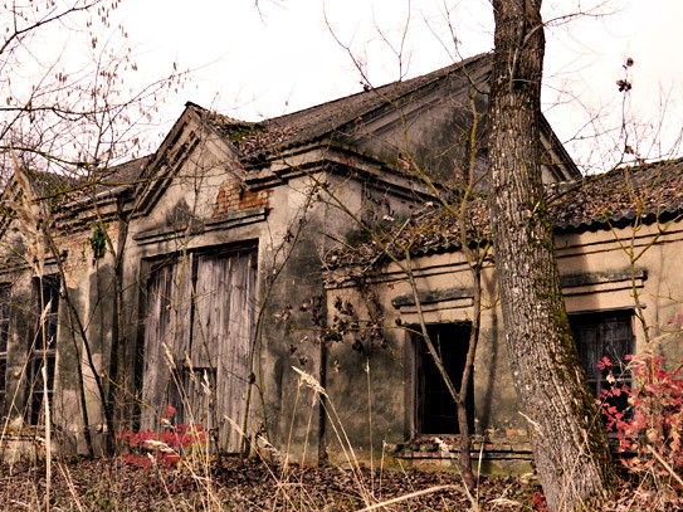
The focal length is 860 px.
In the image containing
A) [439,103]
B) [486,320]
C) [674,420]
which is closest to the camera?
[674,420]

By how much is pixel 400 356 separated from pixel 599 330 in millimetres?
2478

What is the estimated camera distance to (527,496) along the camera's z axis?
869 centimetres

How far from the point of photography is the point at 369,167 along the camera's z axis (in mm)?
11975

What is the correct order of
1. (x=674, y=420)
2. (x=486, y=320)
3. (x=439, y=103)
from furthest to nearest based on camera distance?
(x=439, y=103), (x=486, y=320), (x=674, y=420)

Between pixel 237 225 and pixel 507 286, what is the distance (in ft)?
18.1

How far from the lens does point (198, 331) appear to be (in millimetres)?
12736

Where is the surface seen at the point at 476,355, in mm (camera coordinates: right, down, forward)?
(1638, 1207, 10381)

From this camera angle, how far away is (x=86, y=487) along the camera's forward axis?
8.54 m

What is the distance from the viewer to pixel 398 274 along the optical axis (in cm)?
1106

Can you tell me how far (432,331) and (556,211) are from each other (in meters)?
2.17

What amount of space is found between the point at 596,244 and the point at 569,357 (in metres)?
2.56

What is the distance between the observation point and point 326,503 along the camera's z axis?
20.9ft

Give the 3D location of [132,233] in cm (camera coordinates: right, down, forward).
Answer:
(-327, -36, 1370)

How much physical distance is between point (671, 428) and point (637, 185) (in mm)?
3169

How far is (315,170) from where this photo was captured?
11.4 meters

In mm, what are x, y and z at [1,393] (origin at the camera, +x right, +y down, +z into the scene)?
(-5982, 2420, 15502)

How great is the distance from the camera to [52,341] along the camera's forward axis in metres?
15.1

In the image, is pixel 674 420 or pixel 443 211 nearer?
pixel 674 420

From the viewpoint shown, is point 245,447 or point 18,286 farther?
point 18,286

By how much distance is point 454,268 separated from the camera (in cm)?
1058

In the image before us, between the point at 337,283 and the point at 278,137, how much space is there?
2.49m

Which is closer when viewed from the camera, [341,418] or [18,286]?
[341,418]
